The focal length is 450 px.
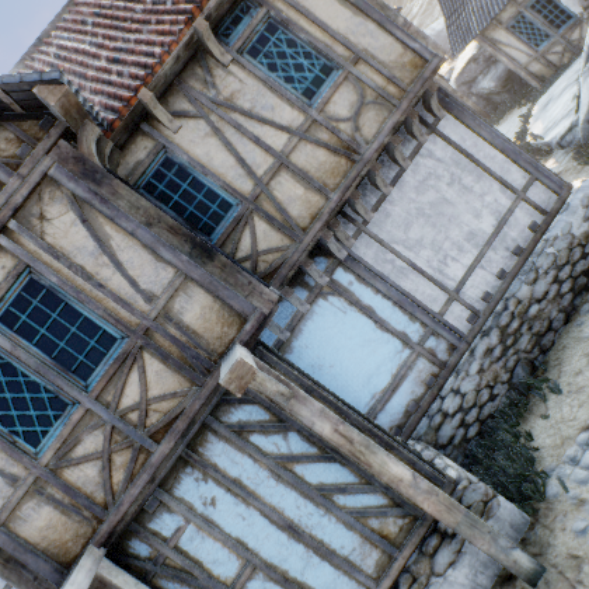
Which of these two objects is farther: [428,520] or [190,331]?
[428,520]

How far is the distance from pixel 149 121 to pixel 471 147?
5.03 meters

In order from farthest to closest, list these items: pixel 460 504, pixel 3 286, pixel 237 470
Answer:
pixel 460 504 → pixel 237 470 → pixel 3 286

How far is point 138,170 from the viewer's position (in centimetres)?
597

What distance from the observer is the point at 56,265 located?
4720 millimetres

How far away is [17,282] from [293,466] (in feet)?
12.1

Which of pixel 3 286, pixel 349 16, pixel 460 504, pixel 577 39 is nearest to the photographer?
pixel 3 286

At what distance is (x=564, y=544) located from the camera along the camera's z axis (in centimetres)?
510

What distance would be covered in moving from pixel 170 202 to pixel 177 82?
1.69 metres

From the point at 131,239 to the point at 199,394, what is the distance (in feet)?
6.16

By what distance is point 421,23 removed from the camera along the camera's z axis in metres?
60.6

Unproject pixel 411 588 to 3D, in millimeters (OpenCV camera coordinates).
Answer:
(1326, 3379, 5376)

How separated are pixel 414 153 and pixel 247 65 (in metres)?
2.91

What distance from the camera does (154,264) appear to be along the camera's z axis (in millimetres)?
4877

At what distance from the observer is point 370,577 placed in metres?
5.35

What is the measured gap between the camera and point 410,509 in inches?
213

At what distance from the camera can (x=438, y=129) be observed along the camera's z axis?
23.8 ft

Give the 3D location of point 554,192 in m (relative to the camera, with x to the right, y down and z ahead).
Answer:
(4.18, -1.66, 7.54)

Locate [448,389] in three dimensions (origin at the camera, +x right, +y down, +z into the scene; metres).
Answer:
(2.30, 1.43, 7.05)

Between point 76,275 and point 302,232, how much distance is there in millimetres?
3001

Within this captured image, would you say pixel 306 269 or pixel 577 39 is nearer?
pixel 306 269

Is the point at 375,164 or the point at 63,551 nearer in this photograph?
the point at 63,551

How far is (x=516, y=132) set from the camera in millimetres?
14701
